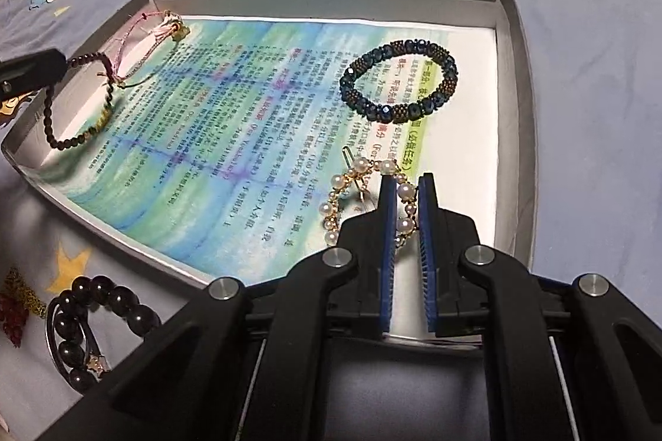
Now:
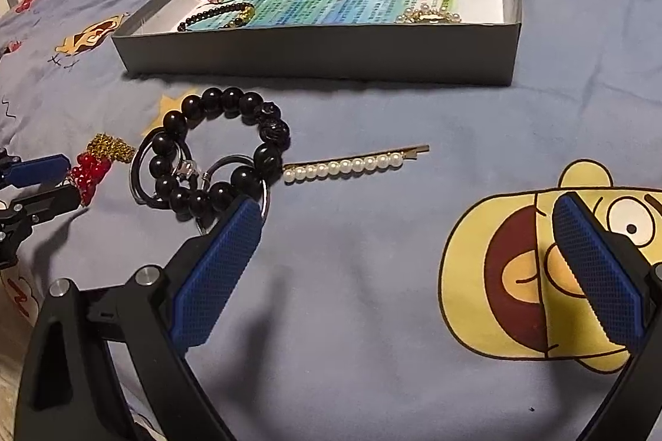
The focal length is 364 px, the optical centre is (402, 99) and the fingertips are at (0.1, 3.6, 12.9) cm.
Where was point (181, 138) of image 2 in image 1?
[84, 323]
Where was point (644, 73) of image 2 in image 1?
out of view
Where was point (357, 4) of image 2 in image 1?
[281, 132]
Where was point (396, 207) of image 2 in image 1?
out of view
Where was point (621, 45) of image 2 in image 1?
[653, 232]
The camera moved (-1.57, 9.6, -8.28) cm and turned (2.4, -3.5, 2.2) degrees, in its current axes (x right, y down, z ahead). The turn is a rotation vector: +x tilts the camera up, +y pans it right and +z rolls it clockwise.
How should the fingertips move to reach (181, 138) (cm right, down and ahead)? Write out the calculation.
Same point in image 1: (84, 323)
Lens distortion: too large to triangulate
Depth by eye ≈ 18.6 cm
Right of the camera ≈ -13.1 cm
Down from the camera ≈ 2.3 cm
From the fingertips = (right, down, depth) − fingertips = (-13.1, 2.3, 18.6) − (0.1, 3.6, 12.9) = (-13.2, -1.3, 5.7) cm
If I closed now, would that point be between the fingertips? no
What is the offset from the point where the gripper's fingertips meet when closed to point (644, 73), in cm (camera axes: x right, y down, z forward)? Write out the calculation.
Same point in image 1: out of view, so can't triangulate
Depth by eye ≈ 17.8 cm
Right of the camera ≈ 14.1 cm
Down from the camera ≈ -1.5 cm
From the fingertips = (right, down, depth) − fingertips = (14.1, -1.5, 17.8) − (0.1, 3.6, 12.9) = (14.0, -5.1, 4.9) cm
If I closed now, would that point be between the fingertips? no
